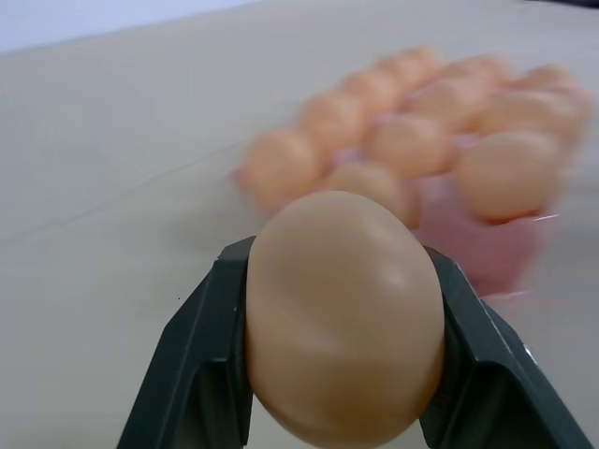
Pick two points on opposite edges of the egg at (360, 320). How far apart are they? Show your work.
True size ≈ 3.4 cm
Endpoints: (246, 320), (444, 320)
Apparent size = 444 - 246 = 198 px
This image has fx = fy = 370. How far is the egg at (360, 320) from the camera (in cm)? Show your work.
Depth = focal length * true size / apparent size = 370 * 3.4 / 198 = 6.4 cm
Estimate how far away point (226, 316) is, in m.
0.062
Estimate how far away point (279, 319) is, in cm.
6.2
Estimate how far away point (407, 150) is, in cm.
14.5
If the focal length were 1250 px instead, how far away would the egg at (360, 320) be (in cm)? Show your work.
Depth = focal length * true size / apparent size = 1250 * 3.4 / 198 = 21.5 cm
